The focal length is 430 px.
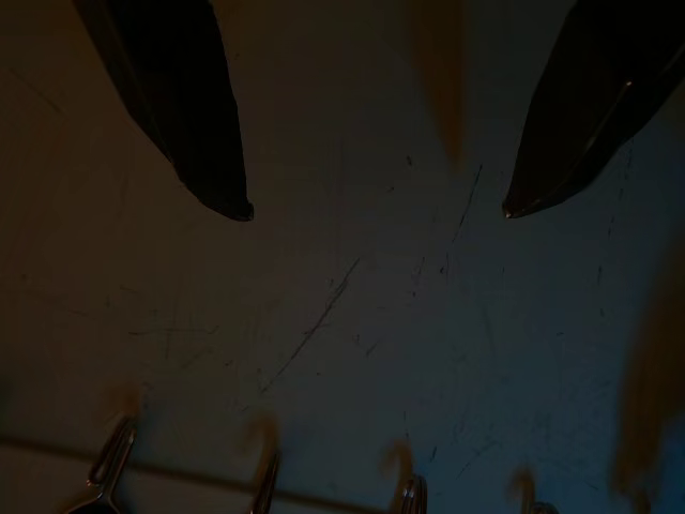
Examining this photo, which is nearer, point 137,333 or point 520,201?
point 520,201

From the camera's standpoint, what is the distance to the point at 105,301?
0.135 metres

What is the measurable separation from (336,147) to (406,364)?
73mm

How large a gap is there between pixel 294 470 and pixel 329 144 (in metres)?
0.108

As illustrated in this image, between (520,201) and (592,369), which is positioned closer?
(520,201)

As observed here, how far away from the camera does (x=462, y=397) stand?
145mm

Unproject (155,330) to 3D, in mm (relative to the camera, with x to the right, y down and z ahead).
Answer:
(-60, 21, 137)

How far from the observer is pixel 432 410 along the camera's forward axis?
14.5cm

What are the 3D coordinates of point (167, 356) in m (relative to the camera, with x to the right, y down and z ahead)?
(-0.057, 0.029, 0.138)

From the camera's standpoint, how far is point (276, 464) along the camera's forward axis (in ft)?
0.470

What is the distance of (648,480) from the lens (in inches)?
6.10

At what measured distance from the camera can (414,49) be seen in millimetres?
115

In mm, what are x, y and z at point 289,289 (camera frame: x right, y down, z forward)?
(-17, 7, 135)

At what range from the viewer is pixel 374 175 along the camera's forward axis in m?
0.126

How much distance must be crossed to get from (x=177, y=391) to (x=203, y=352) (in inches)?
0.64

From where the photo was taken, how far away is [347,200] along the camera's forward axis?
0.128m

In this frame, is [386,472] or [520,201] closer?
[520,201]

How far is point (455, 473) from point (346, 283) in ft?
0.261

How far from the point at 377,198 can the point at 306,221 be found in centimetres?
2.2

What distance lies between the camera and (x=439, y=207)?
5.07 inches

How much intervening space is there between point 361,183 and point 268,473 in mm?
101
